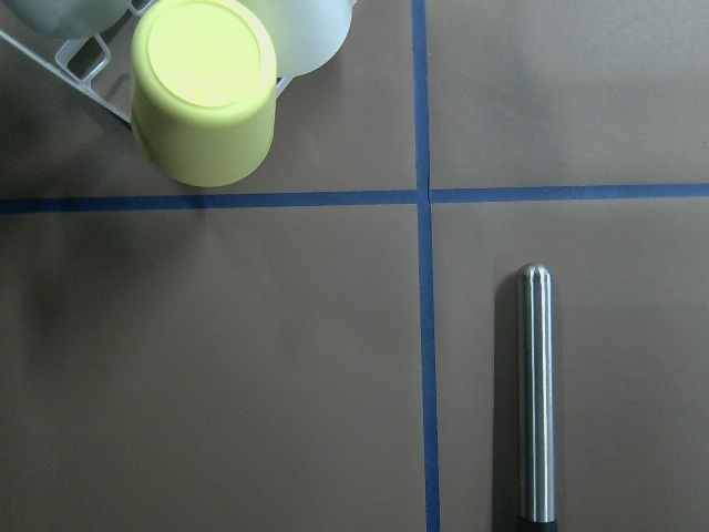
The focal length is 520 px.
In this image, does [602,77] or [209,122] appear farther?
[602,77]

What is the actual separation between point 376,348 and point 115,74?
26.3cm

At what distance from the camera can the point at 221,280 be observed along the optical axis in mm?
359

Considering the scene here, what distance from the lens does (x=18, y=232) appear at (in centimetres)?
35.5

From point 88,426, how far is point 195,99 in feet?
0.857

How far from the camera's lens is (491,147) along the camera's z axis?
0.366 m

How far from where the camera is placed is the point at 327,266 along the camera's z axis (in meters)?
0.362

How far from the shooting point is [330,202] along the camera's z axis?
14.28 inches

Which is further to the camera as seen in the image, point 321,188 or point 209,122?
point 321,188

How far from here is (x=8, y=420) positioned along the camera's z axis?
35.3cm

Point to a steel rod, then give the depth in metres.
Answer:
(535, 392), 0.354 metres

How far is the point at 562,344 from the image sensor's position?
1.204ft

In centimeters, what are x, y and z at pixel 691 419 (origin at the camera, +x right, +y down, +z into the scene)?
(24.2, 10.8, 36.8)

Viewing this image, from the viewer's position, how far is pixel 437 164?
0.365m

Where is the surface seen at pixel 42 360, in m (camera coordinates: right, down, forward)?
(-0.215, 0.063, 0.355)

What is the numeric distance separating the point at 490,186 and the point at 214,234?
0.646ft

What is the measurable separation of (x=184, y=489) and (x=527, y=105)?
1.185 ft
